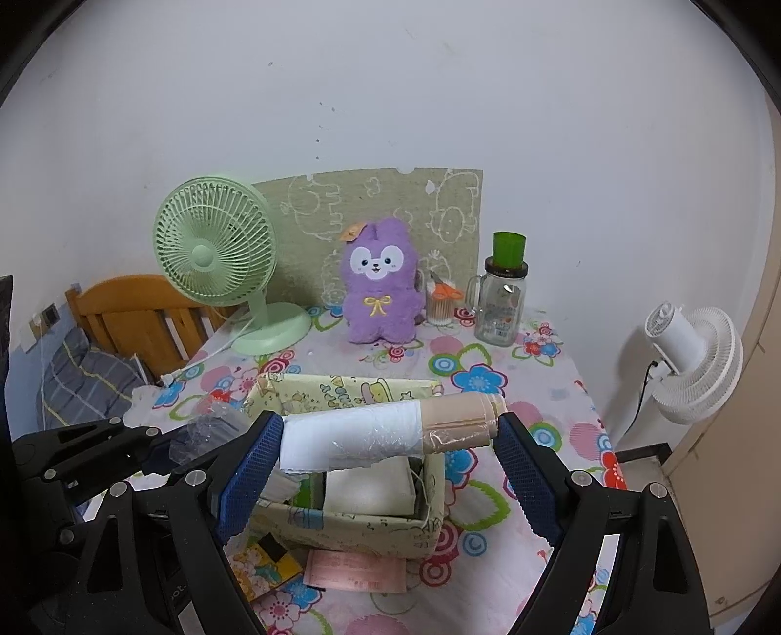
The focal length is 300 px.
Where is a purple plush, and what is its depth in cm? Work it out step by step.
Pixel: (380, 305)
Edge pixels: (344, 283), (414, 279)
Size in pixels = √((414 - 344)² + (283 - 279)²) = 70 px
Real size ≈ 12.1 cm
Distance from the camera = focal length · real size / size in pixels = 300 · 12.1 / 70 = 51.9 cm
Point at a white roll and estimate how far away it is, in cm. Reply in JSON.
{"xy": [348, 437], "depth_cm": 10.9}
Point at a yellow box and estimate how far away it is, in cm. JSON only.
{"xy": [280, 393], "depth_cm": 32.1}
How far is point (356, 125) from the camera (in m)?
0.45
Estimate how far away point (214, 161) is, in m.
0.49
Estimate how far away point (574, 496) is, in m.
0.06
